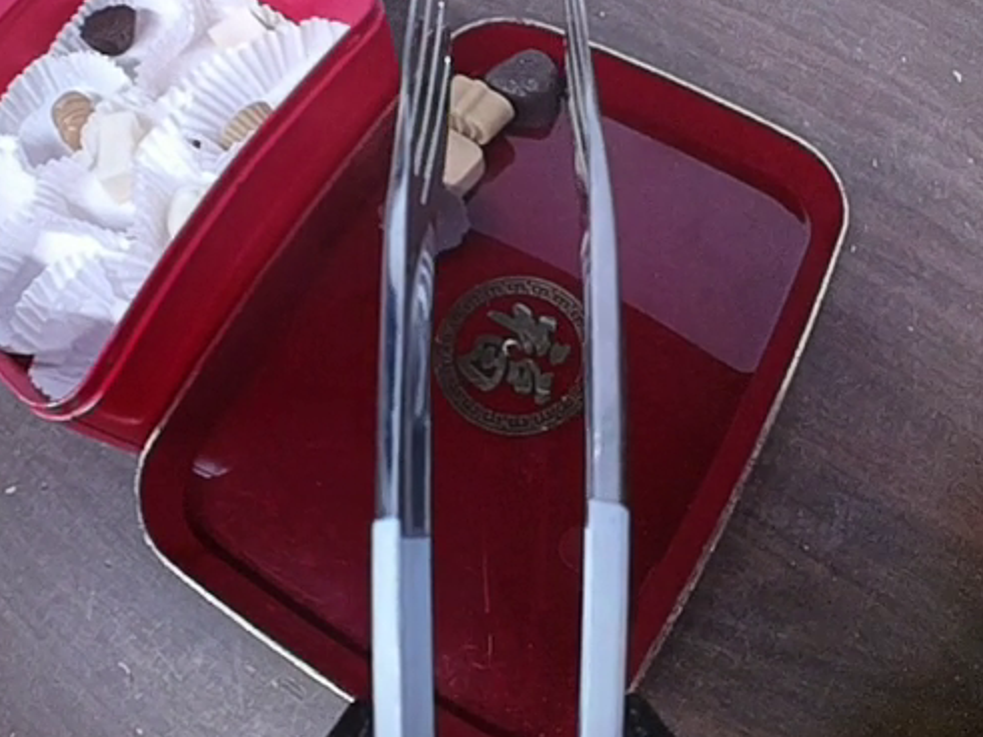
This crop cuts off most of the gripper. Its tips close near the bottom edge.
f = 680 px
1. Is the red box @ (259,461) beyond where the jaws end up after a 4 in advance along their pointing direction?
yes
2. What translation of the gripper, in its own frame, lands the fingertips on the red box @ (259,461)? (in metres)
left: 0.079 m, then down: 0.031 m, then forward: 0.123 m
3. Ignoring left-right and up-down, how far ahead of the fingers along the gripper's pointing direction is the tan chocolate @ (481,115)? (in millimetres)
approx. 184 mm
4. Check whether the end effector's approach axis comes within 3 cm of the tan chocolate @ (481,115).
no
